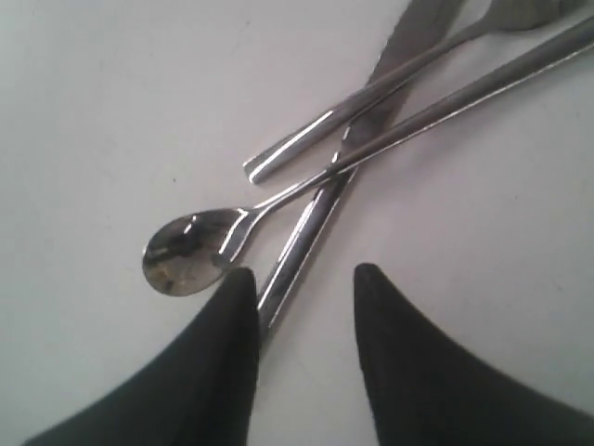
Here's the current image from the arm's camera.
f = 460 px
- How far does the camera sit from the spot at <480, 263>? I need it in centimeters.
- 17.4 centimeters.
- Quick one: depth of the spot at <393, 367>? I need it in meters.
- 0.080 meters.
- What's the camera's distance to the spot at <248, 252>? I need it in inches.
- 7.6 inches.
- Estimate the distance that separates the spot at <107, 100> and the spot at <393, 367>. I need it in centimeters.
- 18.5 centimeters.
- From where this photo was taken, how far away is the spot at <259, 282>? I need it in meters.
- 0.191 meters.
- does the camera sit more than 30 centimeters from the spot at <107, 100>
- No.
